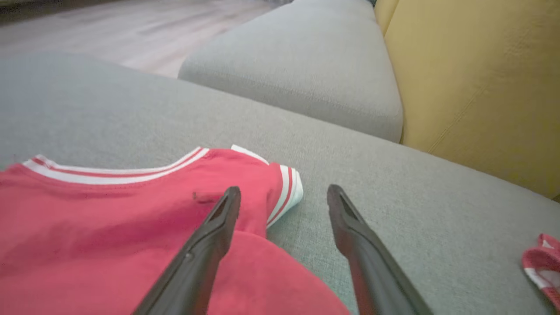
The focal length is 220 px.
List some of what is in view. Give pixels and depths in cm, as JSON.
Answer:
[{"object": "garment", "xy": [109, 227], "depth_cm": 13.9}, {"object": "cushion", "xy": [393, 210], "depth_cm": 21.1}]

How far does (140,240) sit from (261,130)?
0.583 ft

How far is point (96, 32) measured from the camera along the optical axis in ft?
4.550

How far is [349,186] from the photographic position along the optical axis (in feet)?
0.737

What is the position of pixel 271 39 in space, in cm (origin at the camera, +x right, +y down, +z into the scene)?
(-2.3, -37.2, 58.2)

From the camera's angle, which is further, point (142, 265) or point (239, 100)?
point (239, 100)

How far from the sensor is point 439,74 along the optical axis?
0.433 metres

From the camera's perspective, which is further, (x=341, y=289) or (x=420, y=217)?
(x=420, y=217)

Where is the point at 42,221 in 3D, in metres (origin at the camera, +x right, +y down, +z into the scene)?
(-0.167, 0.033, 0.143)

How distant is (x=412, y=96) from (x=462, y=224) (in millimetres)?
422

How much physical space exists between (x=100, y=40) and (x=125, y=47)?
0.676 ft

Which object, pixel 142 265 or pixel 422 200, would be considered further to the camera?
pixel 422 200

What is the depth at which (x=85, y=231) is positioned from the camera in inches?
5.35

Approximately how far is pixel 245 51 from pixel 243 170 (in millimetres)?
437

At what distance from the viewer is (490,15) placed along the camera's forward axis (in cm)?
32.8

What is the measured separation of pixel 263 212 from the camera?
15.7cm

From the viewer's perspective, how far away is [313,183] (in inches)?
8.59

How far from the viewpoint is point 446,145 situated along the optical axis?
0.409m
